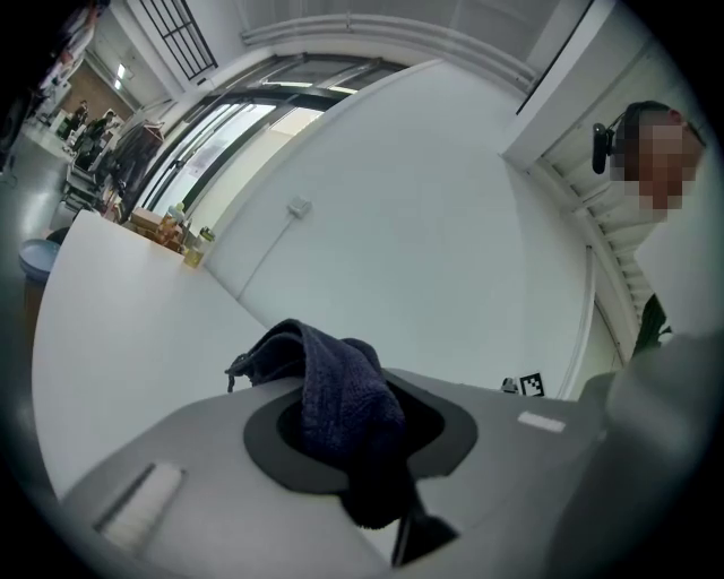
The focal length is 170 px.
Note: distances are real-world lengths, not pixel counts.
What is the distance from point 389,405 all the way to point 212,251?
102.1 centimetres

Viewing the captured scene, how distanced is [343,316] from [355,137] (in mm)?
1006

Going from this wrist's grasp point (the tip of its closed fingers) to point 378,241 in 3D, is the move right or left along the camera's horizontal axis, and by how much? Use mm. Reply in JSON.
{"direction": "right", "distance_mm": 83}

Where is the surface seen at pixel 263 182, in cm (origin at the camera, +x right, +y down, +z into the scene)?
(-50.8, -55.7, 77.1)

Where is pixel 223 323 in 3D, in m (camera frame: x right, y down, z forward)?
(-0.527, 0.152, 0.564)

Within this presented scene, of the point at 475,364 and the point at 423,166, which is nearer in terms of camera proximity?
the point at 475,364

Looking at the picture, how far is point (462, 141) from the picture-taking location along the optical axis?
0.81 metres

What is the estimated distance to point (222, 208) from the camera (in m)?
1.12

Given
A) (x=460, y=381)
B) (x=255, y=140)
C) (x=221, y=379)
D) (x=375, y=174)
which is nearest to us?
(x=221, y=379)

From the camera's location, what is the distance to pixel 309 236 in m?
0.73

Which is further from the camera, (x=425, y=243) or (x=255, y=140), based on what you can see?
(x=255, y=140)

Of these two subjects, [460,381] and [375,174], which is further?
[375,174]

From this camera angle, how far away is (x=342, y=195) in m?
0.76

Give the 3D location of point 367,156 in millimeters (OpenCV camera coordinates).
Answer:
(53, -697, 791)

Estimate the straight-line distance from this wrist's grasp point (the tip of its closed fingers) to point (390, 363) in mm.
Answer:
605

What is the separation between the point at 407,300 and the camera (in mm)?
680

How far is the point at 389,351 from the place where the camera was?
2.135ft

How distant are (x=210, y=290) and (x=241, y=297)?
138mm

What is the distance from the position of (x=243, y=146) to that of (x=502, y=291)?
234.0cm

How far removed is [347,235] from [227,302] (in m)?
0.57

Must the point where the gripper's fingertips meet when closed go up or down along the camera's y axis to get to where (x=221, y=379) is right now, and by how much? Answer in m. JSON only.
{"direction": "down", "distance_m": 0.327}

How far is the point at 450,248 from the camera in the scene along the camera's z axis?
708 millimetres

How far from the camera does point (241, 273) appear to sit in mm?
702

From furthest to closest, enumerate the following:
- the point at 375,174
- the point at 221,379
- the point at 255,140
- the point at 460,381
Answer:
the point at 255,140
the point at 375,174
the point at 460,381
the point at 221,379

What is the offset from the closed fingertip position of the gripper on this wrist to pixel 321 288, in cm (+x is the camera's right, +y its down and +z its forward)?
(-15.4, -4.0, 58.3)

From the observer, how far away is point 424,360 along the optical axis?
0.64 m

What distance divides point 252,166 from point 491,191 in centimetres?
180.2
